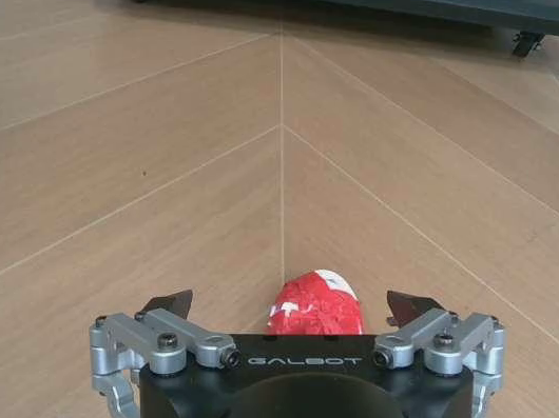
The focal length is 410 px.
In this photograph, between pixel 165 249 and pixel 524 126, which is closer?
pixel 165 249

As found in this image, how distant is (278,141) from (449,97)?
253 millimetres

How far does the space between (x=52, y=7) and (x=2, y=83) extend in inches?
6.18

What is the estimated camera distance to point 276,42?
52.5 centimetres

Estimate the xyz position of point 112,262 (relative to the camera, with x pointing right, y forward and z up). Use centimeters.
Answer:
(-12.2, 29.9, -3.9)

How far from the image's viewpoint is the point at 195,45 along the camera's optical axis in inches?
19.28

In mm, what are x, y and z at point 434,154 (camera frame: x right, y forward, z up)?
(165, 444, 59)

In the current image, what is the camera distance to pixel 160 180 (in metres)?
0.35

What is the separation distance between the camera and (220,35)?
0.51m

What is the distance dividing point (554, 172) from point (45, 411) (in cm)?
52.2

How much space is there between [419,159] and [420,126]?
55 millimetres

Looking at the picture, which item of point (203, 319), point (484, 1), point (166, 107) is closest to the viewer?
point (203, 319)

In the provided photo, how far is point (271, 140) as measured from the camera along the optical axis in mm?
409

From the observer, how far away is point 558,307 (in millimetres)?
347

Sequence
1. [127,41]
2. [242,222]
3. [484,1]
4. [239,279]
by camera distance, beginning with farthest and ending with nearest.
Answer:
[484,1], [127,41], [242,222], [239,279]

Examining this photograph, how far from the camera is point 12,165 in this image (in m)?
0.34

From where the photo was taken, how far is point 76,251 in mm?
299

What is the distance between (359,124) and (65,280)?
322mm

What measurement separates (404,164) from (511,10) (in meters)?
0.28

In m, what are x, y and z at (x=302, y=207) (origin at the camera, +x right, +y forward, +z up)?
(0.020, 0.363, 0.001)

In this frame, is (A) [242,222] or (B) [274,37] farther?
(B) [274,37]

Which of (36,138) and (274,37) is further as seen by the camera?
(274,37)

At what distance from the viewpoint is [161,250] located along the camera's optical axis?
312mm
